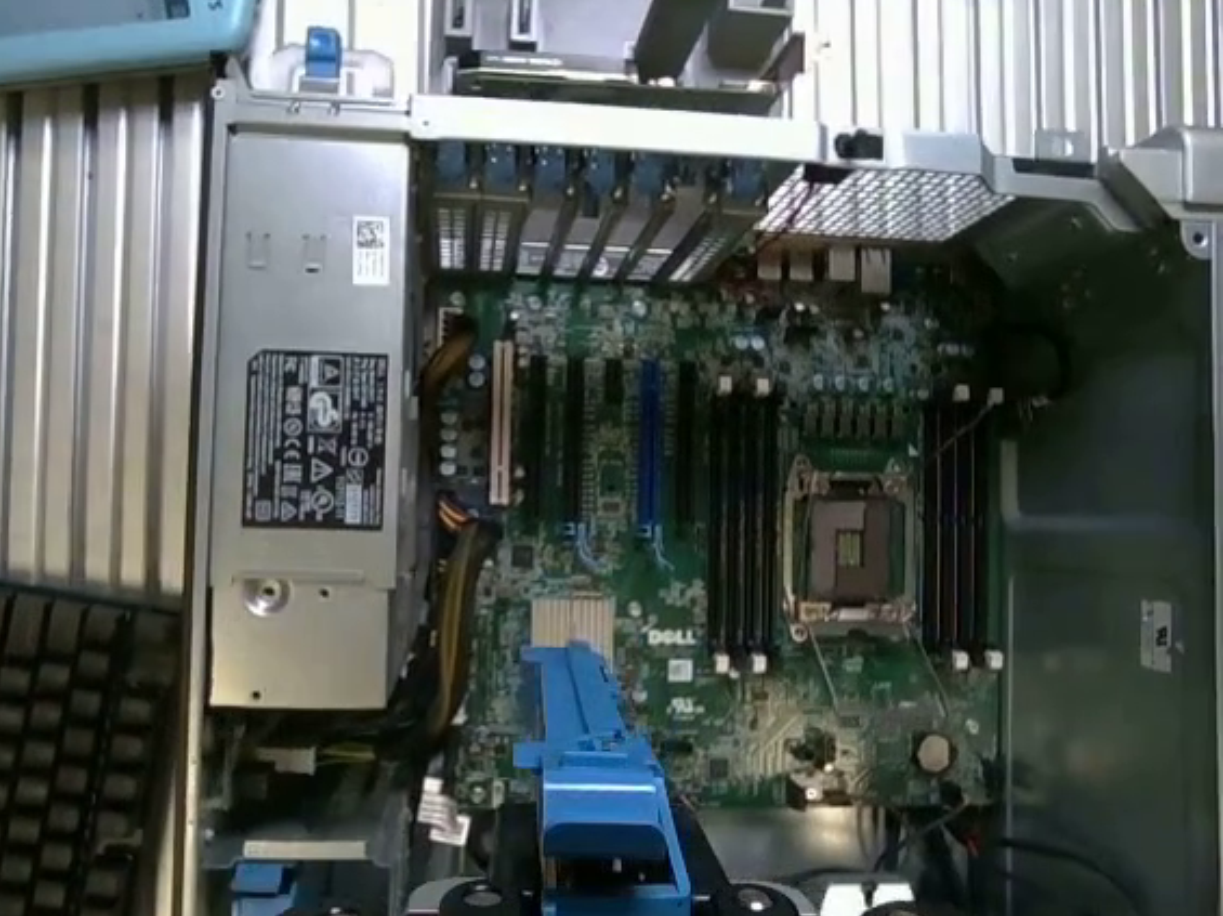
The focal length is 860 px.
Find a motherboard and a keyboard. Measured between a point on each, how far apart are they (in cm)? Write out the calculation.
Motherboard: at (745, 516), depth ≈ 47.1 cm
Keyboard: at (11, 797), depth ≈ 42.5 cm
Difference in the image plane ≈ 40.6 cm
Depth difference = 47.1 − 42.5 = 4.6 cm
Total distance = √(difference in the image plane² + depth difference²) = √(40.6² + 4.6²) = 40.9 cm
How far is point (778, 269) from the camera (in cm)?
46.5
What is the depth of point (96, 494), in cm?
46.4
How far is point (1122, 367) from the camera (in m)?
0.398
